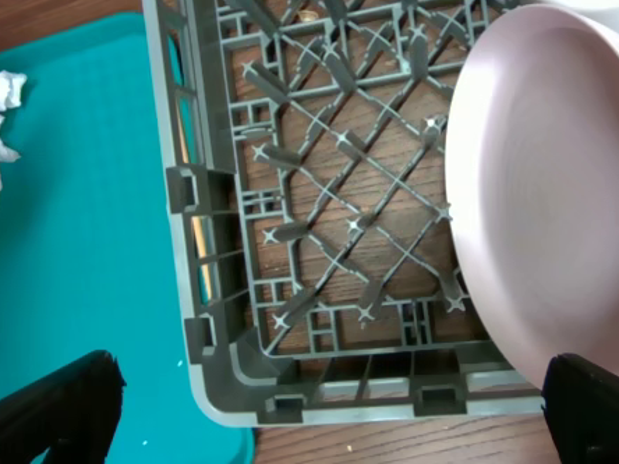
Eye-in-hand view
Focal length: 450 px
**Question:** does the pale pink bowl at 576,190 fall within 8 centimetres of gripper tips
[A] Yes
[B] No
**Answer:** [B]

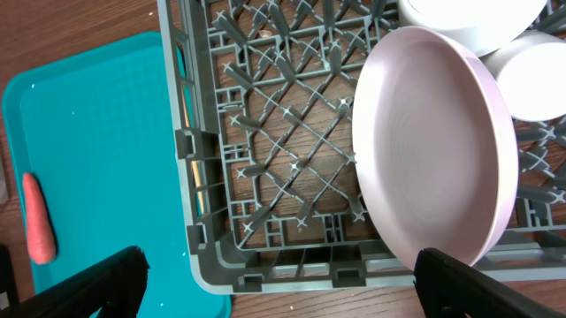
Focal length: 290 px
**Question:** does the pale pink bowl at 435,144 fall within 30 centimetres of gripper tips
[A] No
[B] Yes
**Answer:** [B]

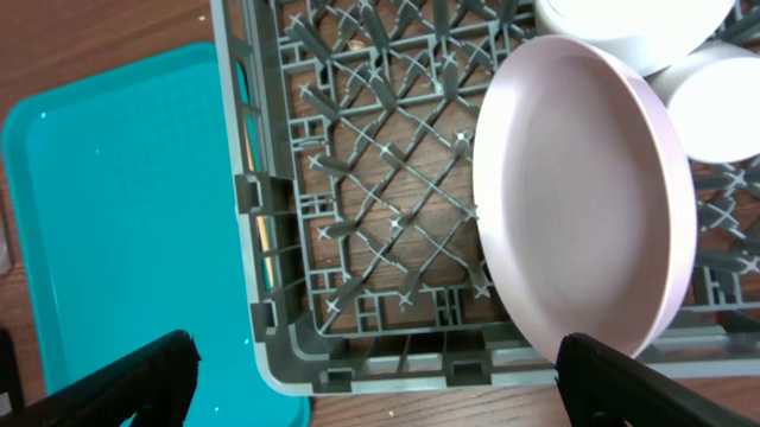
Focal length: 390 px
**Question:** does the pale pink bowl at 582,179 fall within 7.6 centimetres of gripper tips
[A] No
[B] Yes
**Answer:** [A]

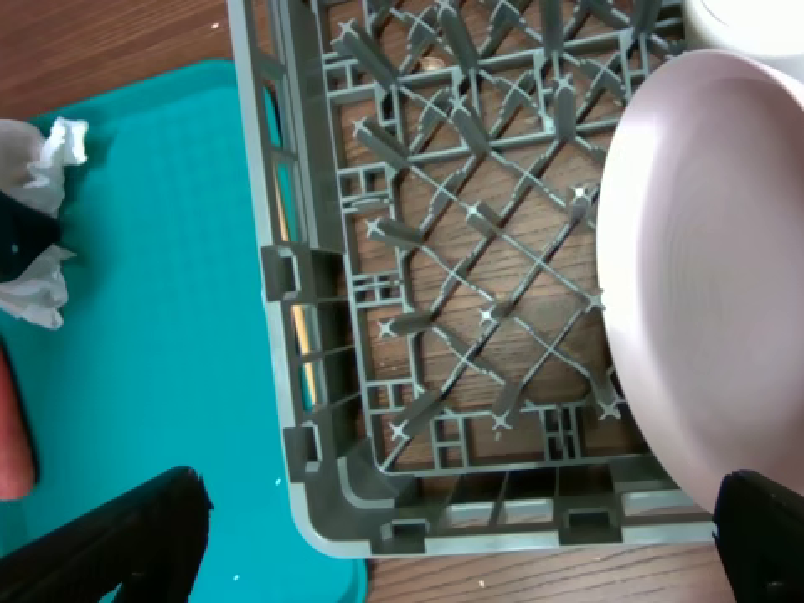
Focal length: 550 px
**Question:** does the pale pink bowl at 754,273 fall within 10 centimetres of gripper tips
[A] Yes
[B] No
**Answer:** [B]

